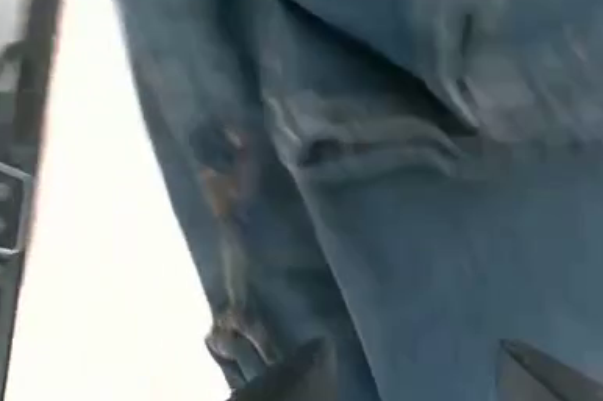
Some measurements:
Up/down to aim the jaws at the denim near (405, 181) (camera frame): up
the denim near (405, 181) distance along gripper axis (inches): 5.9
